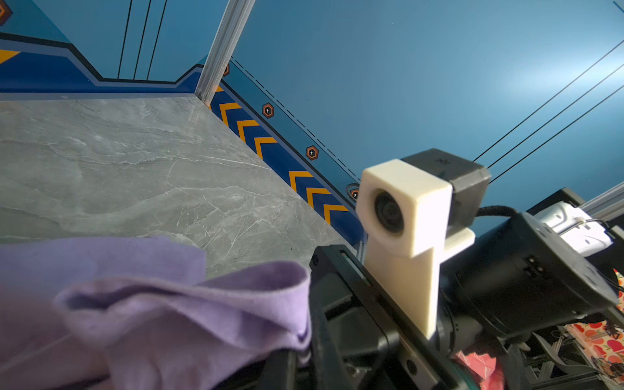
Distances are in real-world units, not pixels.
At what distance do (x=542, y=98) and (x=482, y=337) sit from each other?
24.78 inches

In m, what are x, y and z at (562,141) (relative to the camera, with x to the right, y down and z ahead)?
(0.619, -0.110, 0.523)

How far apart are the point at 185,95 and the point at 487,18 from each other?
0.807 metres

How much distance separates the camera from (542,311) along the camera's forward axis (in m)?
0.123

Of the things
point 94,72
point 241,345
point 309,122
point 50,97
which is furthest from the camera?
point 309,122

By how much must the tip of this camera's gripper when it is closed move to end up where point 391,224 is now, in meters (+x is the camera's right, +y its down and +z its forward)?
(0.040, -0.037, 0.004)

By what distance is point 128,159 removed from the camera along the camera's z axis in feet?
1.356

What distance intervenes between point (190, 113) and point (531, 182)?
942mm

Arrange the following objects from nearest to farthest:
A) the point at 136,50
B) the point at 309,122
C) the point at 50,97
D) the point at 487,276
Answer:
1. the point at 487,276
2. the point at 50,97
3. the point at 136,50
4. the point at 309,122

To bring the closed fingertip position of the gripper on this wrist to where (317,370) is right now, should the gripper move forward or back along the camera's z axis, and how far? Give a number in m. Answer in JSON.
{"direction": "back", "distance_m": 0.032}

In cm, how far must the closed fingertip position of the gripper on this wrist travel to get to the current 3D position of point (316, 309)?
1.1

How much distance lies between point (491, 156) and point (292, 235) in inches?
22.14

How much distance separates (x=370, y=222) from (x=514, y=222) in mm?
105

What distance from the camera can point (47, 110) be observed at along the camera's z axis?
0.379 m

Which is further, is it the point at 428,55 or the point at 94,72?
the point at 428,55

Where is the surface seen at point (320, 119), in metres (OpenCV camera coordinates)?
(0.050, -0.211, 0.682)

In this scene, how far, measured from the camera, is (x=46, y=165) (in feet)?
1.068

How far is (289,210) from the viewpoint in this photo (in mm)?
628

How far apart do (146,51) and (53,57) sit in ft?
0.571

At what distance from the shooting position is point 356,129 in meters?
0.659

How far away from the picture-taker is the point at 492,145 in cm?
57.0

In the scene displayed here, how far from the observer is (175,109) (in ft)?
1.966

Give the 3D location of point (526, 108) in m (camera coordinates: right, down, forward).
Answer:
(0.534, -0.185, 0.523)

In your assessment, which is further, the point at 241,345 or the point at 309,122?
the point at 309,122

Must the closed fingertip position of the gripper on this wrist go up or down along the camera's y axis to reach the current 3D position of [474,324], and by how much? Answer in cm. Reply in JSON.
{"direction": "down", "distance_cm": 3.5}

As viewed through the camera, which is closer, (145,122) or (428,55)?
(145,122)

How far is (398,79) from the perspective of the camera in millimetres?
584
